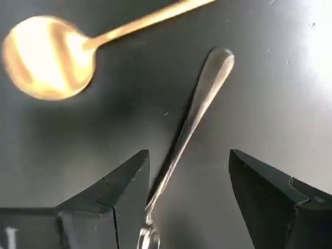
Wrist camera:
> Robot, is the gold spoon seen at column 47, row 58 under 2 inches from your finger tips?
no
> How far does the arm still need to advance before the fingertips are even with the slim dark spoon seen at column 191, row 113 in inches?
2.0 inches
